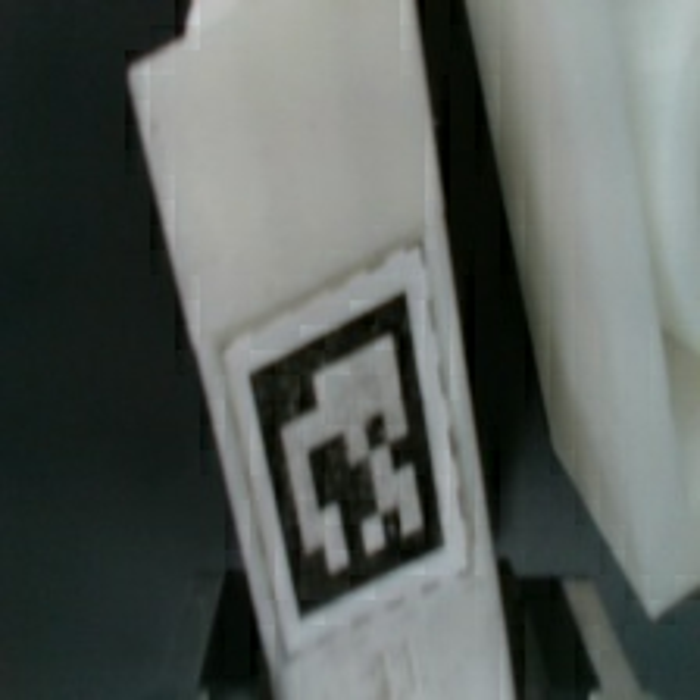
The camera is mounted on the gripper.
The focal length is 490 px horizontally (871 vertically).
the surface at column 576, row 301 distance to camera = 6.3 centimetres
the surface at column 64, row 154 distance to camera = 8.3 centimetres
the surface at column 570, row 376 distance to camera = 7.2 centimetres
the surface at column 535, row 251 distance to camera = 7.4 centimetres
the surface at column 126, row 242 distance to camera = 8.6 centimetres
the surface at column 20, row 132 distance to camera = 8.2 centimetres
